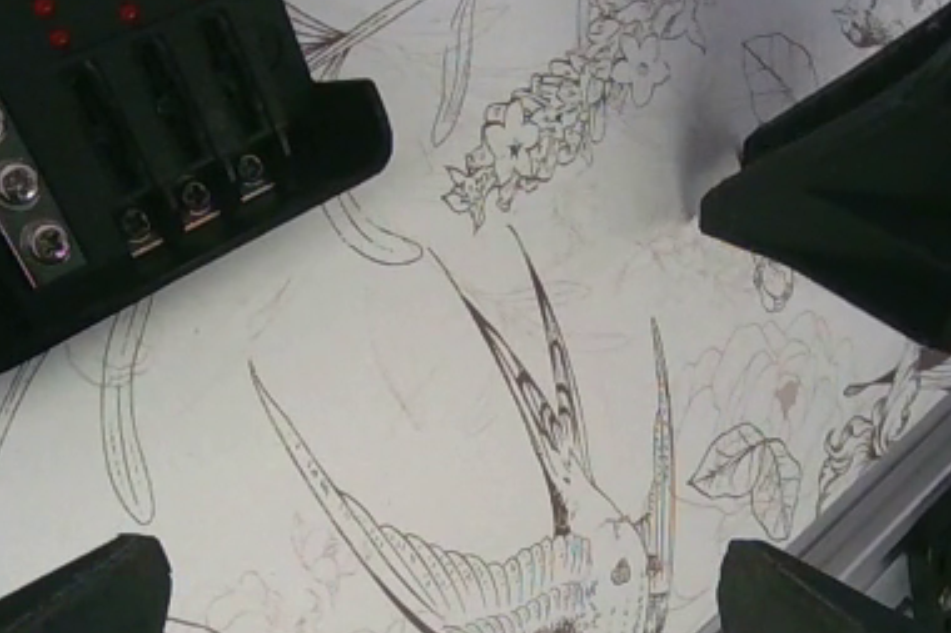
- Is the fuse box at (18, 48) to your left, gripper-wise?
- Yes.
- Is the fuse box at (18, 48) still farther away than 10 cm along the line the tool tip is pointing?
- No.
